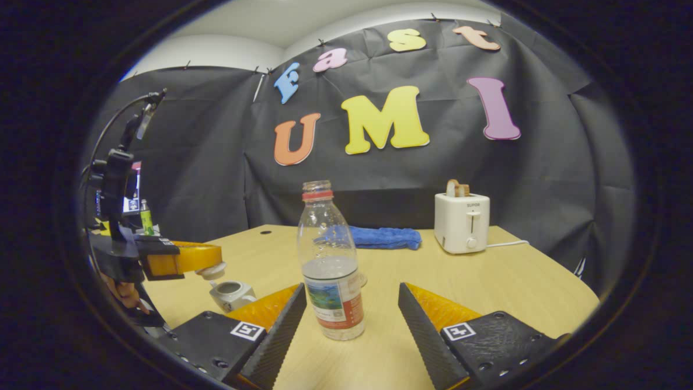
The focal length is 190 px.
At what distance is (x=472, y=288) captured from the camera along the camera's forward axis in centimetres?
24.4

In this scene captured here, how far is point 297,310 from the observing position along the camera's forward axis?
0.358ft

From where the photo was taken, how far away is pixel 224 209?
94.4cm

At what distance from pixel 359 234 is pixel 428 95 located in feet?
2.088

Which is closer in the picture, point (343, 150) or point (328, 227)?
point (328, 227)

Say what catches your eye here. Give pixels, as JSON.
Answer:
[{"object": "uncapped clear water bottle", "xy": [330, 269]}, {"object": "small white teapot", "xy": [231, 293]}, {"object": "lid", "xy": [212, 271]}]

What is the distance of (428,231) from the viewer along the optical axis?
2.056 feet

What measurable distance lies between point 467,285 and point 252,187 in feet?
3.697

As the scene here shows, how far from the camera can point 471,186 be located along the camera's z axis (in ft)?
1.755

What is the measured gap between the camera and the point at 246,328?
6.0cm

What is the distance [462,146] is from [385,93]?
387 millimetres

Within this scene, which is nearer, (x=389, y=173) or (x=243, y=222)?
(x=389, y=173)

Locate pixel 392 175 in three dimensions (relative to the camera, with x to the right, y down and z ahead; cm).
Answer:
(16.5, -8.1, 65.4)

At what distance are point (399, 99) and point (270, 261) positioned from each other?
0.767 metres

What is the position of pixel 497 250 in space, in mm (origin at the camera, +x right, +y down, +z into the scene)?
(403, 164, 358)

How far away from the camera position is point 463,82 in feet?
1.608

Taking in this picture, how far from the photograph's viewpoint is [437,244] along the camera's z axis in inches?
19.51

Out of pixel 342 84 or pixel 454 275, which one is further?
pixel 342 84
